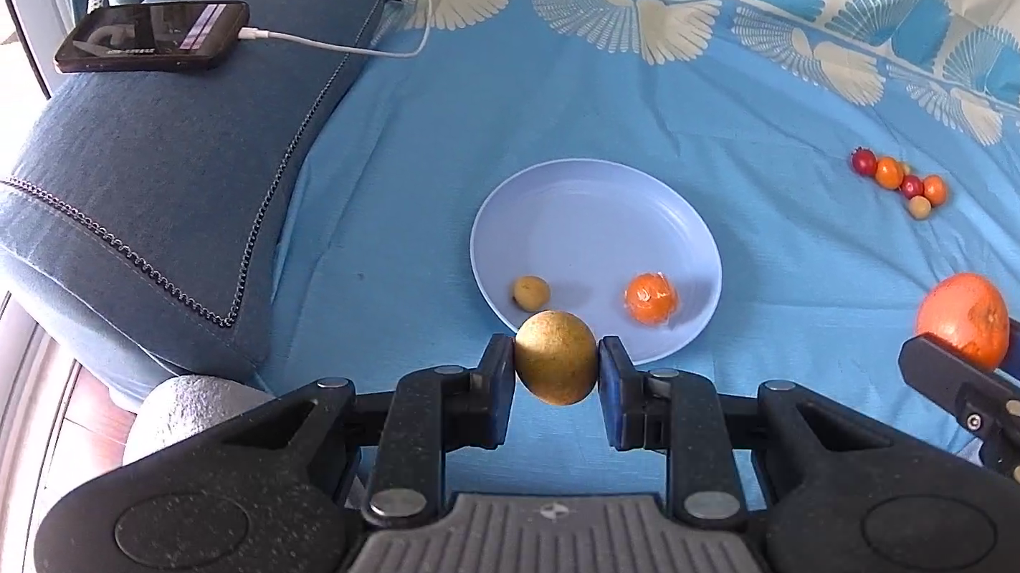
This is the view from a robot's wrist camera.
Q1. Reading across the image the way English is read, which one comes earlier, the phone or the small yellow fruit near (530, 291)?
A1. The phone.

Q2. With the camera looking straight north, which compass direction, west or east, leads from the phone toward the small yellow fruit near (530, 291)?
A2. East.

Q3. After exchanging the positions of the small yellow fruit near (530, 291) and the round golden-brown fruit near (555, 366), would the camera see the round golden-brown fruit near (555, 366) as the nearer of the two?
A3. No.

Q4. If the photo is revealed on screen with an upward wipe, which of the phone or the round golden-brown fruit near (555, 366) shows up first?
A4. The round golden-brown fruit.

